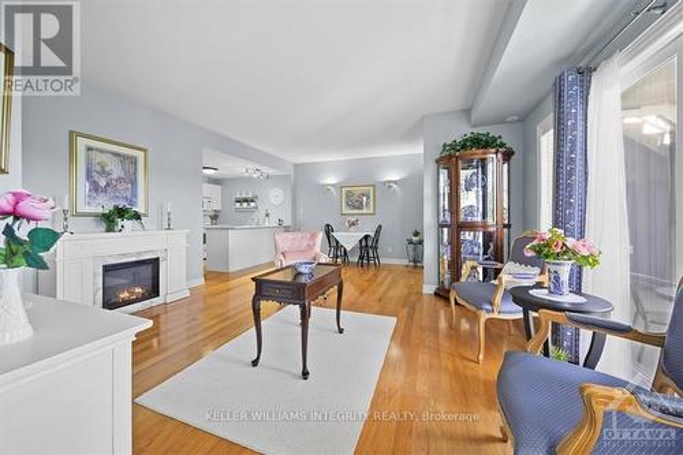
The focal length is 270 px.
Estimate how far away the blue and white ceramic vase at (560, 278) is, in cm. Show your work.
Opposite edges: (559, 260), (559, 295)
Actual size ≈ 21.5 cm
Size in the image = 295 − 260 = 35 px
Distance from the camera = focal length × actual size ÷ size in the image = 270 × 21.5 ÷ 35 = 165.9 cm
